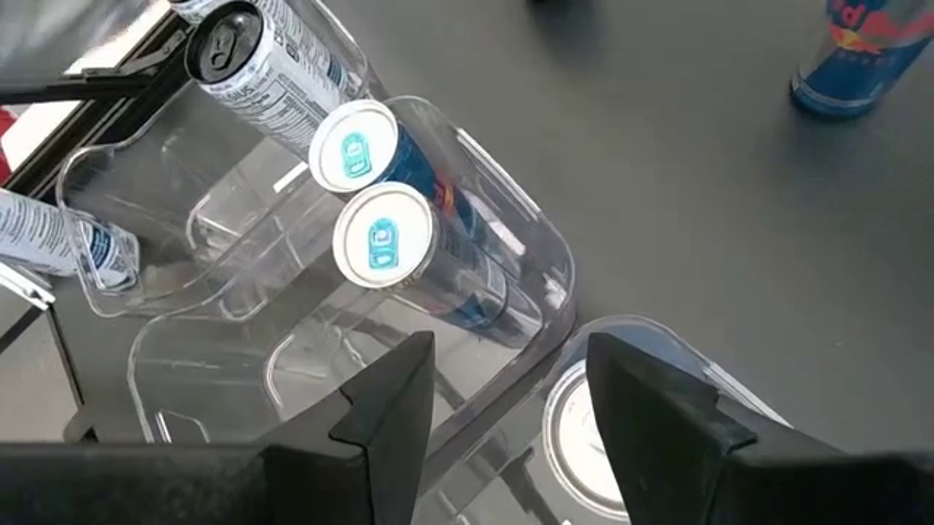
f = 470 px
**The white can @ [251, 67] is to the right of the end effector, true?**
no

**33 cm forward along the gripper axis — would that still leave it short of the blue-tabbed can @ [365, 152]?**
no

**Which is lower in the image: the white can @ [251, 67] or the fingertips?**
the fingertips

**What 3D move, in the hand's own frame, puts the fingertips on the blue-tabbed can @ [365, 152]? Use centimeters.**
left by 6.2 cm, up by 2.6 cm, forward by 14.6 cm

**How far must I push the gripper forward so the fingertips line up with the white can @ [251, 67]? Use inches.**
7.1 in

